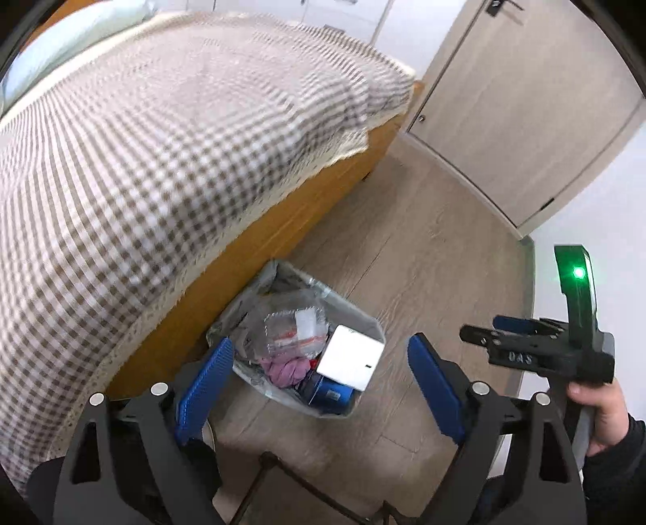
How much deeper does the spot at x=427, y=194 sit in the image than the spot at x=420, y=250? Roughly is fine.
Answer:
158 millimeters.
The spot at x=323, y=183 is how far from the spot at x=470, y=240? Roughly is fine.
Answer:
779 millimeters.
Of the spot at x=488, y=297 and the spot at x=323, y=183, which has the smaller depth?
Answer:
The spot at x=323, y=183.
